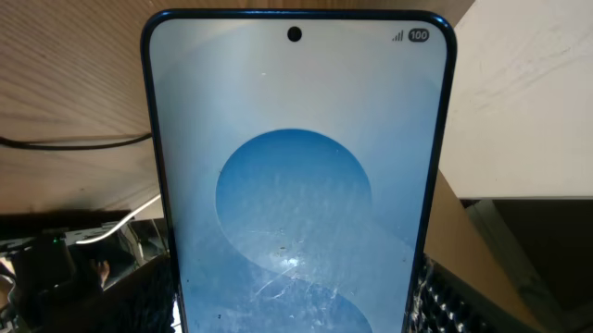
The spot at pixel <446, 158> is it farther from camera than the spot at pixel <283, 48>? (Y/N) -> Y
How far is it from the spot at pixel <429, 36> over to the spot at pixel <501, 287>? -> 104.2 cm
Which is nearer to us in this shot, the spot at pixel <429, 36> or the spot at pixel <451, 117>? -> the spot at pixel <429, 36>
I'd like to know which is nearer the camera: the spot at pixel <501, 287> or the spot at pixel <83, 18>. -> the spot at pixel <83, 18>
